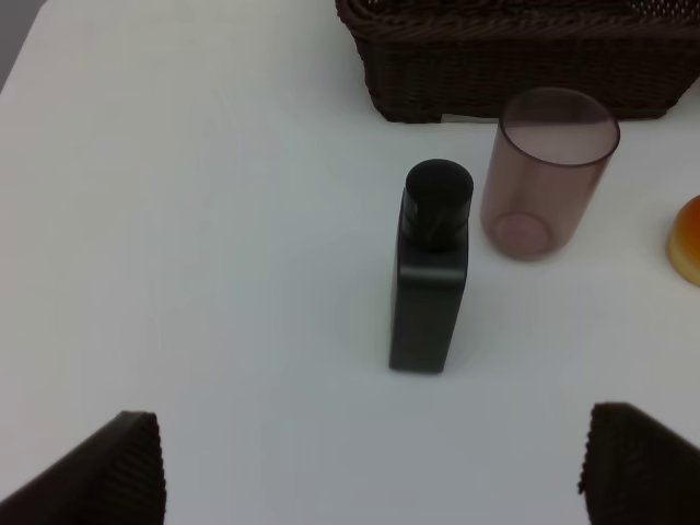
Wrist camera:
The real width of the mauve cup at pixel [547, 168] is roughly 6.3 centimetres.
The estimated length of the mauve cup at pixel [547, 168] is 10.8 centimetres.
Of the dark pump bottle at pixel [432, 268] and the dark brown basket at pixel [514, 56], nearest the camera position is the dark pump bottle.
